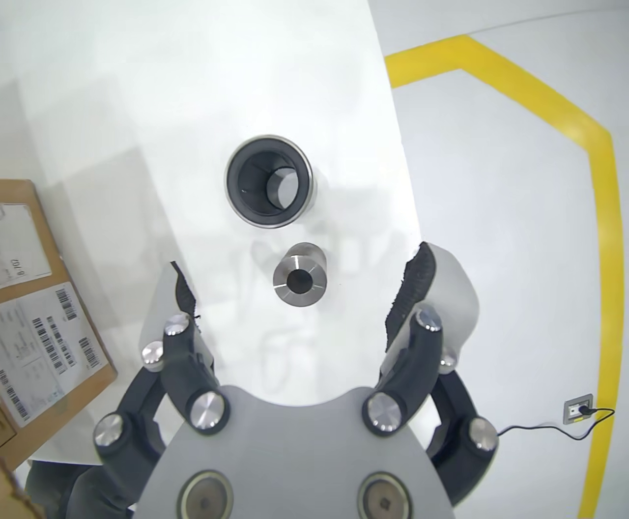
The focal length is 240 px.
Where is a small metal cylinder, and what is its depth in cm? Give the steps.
Position in the image: (300, 278)
Opposite edges: (273, 274), (326, 274)
Span in the image = 326 - 273 = 53 px
Physical span: about 3.6 cm
Depth = focal length * physical span / span in the image = 240 * 3.6 / 53 = 16.3 cm
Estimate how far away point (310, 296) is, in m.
0.161
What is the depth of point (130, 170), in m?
0.211
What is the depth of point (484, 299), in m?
0.767
